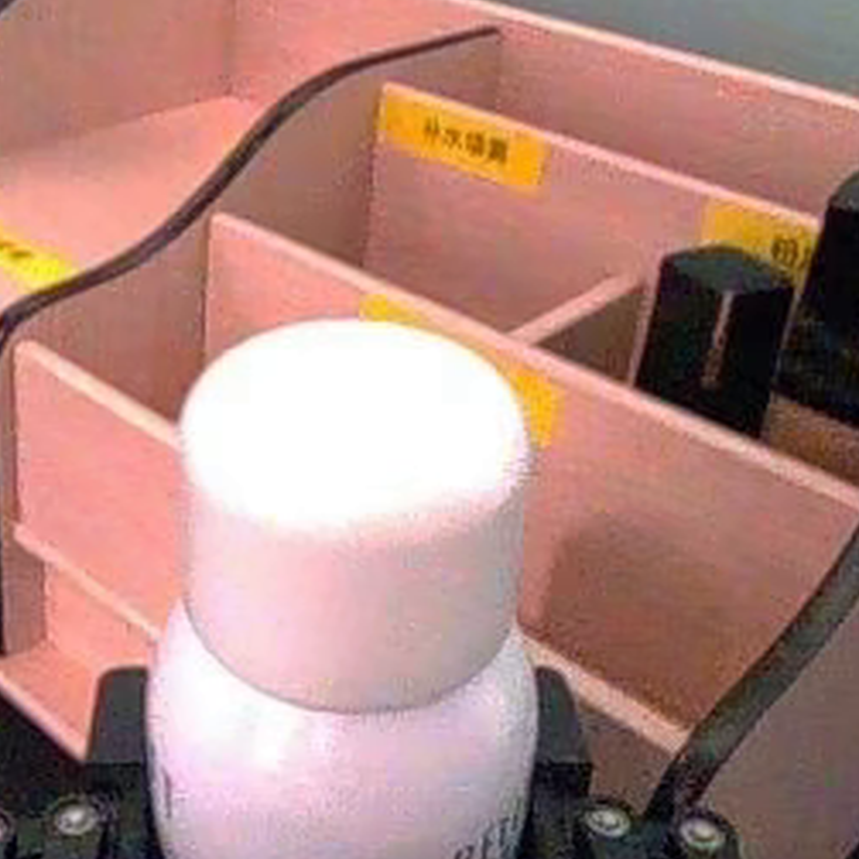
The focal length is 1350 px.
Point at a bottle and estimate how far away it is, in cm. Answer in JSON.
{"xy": [340, 686], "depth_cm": 12.3}
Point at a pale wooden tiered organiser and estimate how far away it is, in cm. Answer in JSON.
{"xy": [706, 627], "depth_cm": 25.0}
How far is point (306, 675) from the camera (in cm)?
12.4
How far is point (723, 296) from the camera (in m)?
0.252
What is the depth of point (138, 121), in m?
0.438
